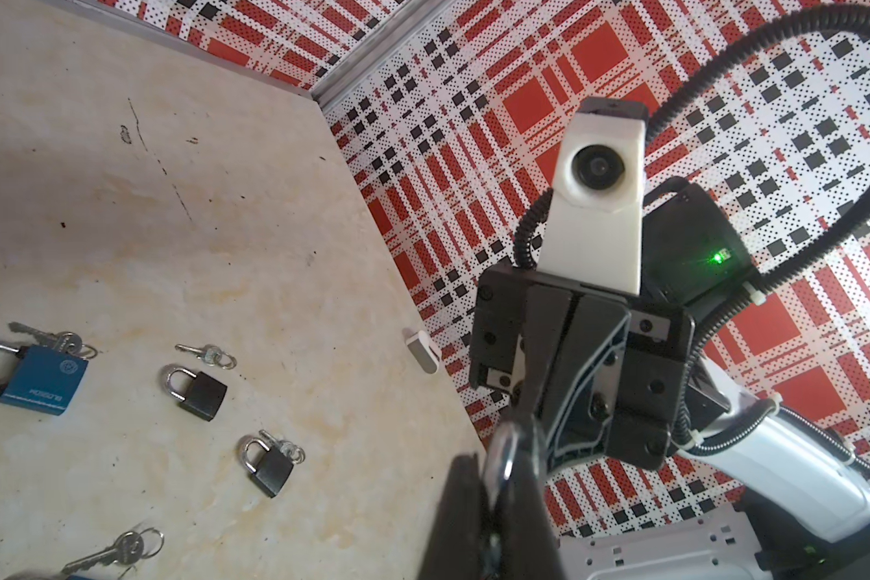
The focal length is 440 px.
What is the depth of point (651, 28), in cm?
69.9
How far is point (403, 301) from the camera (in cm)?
73.9
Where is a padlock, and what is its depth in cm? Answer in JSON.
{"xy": [201, 399], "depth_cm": 37.9}
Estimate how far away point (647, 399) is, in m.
0.199
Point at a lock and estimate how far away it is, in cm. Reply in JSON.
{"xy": [270, 471], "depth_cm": 39.8}
